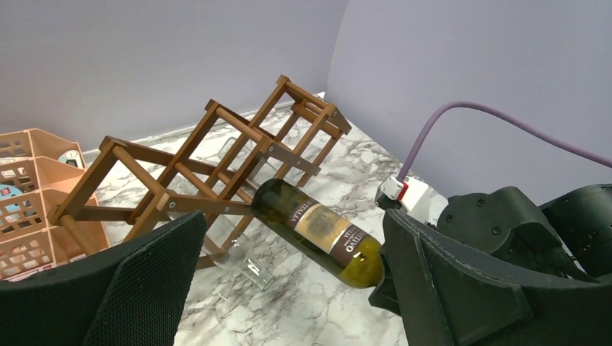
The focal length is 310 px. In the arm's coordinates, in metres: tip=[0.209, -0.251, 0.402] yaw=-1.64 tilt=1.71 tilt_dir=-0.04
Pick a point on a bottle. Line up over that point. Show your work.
Bottle: at (336, 244)
Going straight down, the gripper lands: below the picture
Gap right in the picture: about 0.087 m
Gap up in the picture: about 0.143 m
Picture right, in the arm's axes = (cos(yaw), sin(yaw)) = (cos(-1.64), sin(-1.64)) = (-0.069, -0.998)
Picture up, in the arm's axes = (-sin(yaw), cos(yaw)) = (0.998, -0.069)
Move = gap right * picture right + gap up * picture up = 0.087 * (-0.069, -0.998) + 0.143 * (0.998, -0.069) = (0.137, -0.097) m
Goal = tip + move = (0.209, -0.251) + (0.137, -0.097) = (0.346, -0.348) m
Distance to move = sqrt(0.137^2 + (-0.097)^2) = 0.168 m
Lined up already (within 0.02 m)? 0.168 >= 0.02, so no
